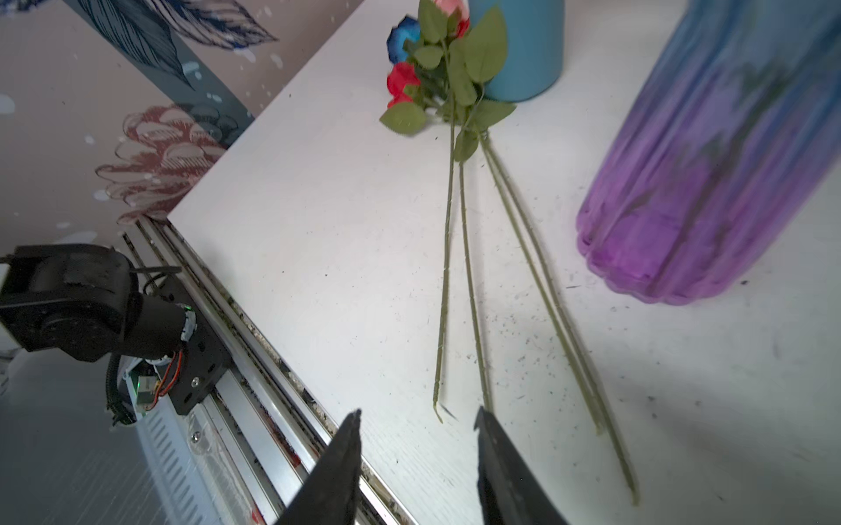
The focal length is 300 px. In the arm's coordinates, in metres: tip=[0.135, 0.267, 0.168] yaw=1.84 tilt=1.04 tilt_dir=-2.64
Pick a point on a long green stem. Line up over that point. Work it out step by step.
Long green stem: pixel (480, 358)
Spot straight below the gripper: (490, 434)
Error right in the image ≈ 0.000 m
Error up in the image ≈ 0.051 m
Image right, in the arm's axes = (cos(yaw), sin(yaw)) = (cos(1.84), sin(1.84)) = (-0.266, 0.964)
Image up, in the arm's axes = (-sin(yaw), cos(yaw)) = (-0.964, -0.266)
Move = error right × image right + error up × image up = 0.000 × (-0.266, 0.964) + 0.051 × (-0.964, -0.266) = (-0.049, -0.014) m
Goal = tip + move = (0.135, 0.267) + (-0.049, -0.014) = (0.086, 0.253) m
Distance to move = √((-0.049)² + (-0.014)²) = 0.051 m
Lined up to begin with (within 0.02 m)? 0.051 ≥ 0.02, so no
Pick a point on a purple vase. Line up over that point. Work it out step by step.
Purple vase: pixel (722, 154)
Spot straight below the gripper: (490, 434)
Error right in the image ≈ 0.127 m
Error up in the image ≈ 0.092 m
Image right, in the arm's axes = (cos(yaw), sin(yaw)) = (cos(1.84), sin(1.84)) = (-0.266, 0.964)
Image up, in the arm's axes = (-sin(yaw), cos(yaw)) = (-0.964, -0.266)
Move = error right × image right + error up × image up = 0.127 × (-0.266, 0.964) + 0.092 × (-0.964, -0.266) = (-0.122, 0.098) m
Goal = tip + move = (0.135, 0.267) + (-0.122, 0.098) = (0.013, 0.365) m
Distance to move = √((-0.122)² + 0.098²) = 0.156 m
Lined up to begin with (within 0.02 m)? 0.156 ≥ 0.02, so no
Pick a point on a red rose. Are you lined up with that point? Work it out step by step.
Red rose: pixel (401, 77)
Spot straight below the gripper: (490, 434)
Error right in the image ≈ -0.059 m
Error up in the image ≈ 0.378 m
Image right, in the arm's axes = (cos(yaw), sin(yaw)) = (cos(1.84), sin(1.84)) = (-0.266, 0.964)
Image up, in the arm's axes = (-sin(yaw), cos(yaw)) = (-0.964, -0.266)
Move = error right × image right + error up × image up = -0.059 × (-0.266, 0.964) + 0.378 × (-0.964, -0.266) = (-0.349, -0.157) m
Goal = tip + move = (0.135, 0.267) + (-0.349, -0.157) = (-0.214, 0.110) m
Distance to move = √((-0.349)² + (-0.157)²) = 0.383 m
Lined up (within 0.02 m)? 0.383 ≥ 0.02, so no
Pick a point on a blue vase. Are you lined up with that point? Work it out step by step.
Blue vase: pixel (532, 68)
Spot straight below the gripper: (490, 434)
Error right in the image ≈ 0.093 m
Error up in the image ≈ 0.321 m
Image right, in the arm's axes = (cos(yaw), sin(yaw)) = (cos(1.84), sin(1.84)) = (-0.266, 0.964)
Image up, in the arm's axes = (-sin(yaw), cos(yaw)) = (-0.964, -0.266)
Move = error right × image right + error up × image up = 0.093 × (-0.266, 0.964) + 0.321 × (-0.964, -0.266) = (-0.334, 0.004) m
Goal = tip + move = (0.135, 0.267) + (-0.334, 0.004) = (-0.199, 0.271) m
Distance to move = √((-0.334)² + 0.004²) = 0.334 m
Lined up (within 0.02 m)? 0.334 ≥ 0.02, so no
